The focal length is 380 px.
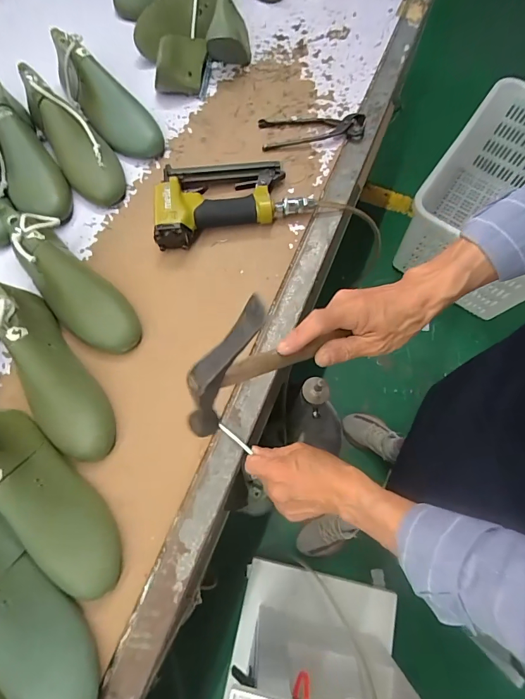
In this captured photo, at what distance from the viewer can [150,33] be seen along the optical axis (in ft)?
2.32

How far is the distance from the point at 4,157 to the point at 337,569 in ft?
3.96

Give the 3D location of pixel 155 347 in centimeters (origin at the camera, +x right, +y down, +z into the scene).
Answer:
(-14.4, -0.3, 51.3)

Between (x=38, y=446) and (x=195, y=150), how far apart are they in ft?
1.59

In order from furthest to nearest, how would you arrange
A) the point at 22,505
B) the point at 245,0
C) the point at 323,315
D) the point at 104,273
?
the point at 245,0, the point at 104,273, the point at 22,505, the point at 323,315

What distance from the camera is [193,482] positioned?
0.46 metres

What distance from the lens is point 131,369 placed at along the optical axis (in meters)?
0.50

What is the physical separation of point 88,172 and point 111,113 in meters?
0.11

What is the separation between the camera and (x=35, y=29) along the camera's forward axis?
0.78 meters

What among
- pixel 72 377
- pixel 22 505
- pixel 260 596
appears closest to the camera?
pixel 22 505

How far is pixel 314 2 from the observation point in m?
0.70

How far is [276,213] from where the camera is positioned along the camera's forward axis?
56.2 cm

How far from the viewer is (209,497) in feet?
1.50

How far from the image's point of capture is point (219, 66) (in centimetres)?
65.6

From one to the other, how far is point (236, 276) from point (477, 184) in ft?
4.46

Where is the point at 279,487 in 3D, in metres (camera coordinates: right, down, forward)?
(0.019, 0.154, 0.423)

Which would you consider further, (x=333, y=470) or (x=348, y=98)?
(x=348, y=98)

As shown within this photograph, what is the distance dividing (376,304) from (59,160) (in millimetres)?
520

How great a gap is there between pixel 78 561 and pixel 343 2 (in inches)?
38.72

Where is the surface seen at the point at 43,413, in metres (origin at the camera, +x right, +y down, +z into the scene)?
(-0.262, 0.077, 0.453)

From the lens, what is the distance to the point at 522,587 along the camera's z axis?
0.27m

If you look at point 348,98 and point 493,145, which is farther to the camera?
point 493,145

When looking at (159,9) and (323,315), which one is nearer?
(323,315)
